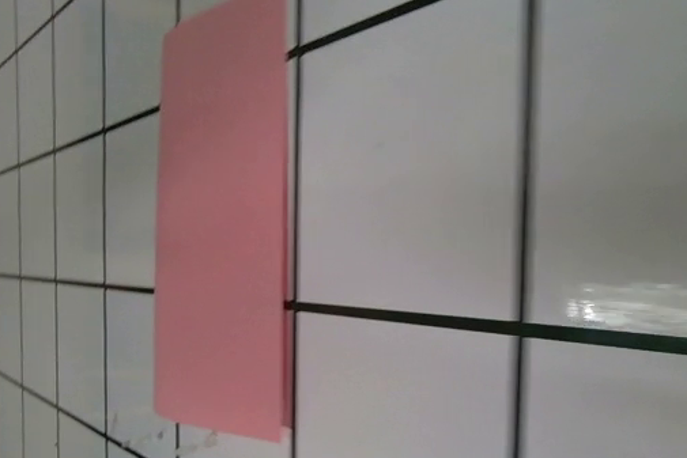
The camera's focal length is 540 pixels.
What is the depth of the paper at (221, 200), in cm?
25.3
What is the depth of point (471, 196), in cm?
15.8
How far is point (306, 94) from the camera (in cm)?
20.7
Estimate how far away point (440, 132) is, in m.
0.165
